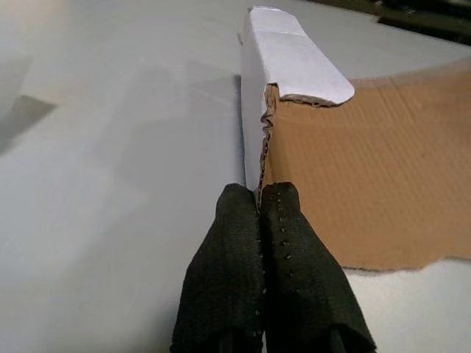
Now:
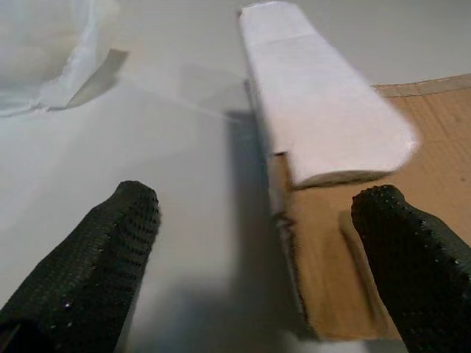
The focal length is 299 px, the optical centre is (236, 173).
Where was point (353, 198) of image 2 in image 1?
on the gripper
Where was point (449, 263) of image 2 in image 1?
on the gripper
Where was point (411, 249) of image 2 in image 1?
on the gripper
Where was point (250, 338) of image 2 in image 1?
out of view
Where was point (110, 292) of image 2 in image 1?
on the gripper
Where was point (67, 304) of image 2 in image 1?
on the gripper
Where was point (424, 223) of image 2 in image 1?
on the gripper
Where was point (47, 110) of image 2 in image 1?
out of view
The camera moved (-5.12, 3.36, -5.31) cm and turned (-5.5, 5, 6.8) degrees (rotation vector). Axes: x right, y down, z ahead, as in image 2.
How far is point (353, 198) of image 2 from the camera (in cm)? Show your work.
Match in image 1: it moves with the camera, so can't triangulate
Depth by eye ≈ 10.0 cm
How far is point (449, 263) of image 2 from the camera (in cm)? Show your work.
Match in image 1: it moves with the camera, so can't triangulate
Depth by eye ≈ 6.1 cm
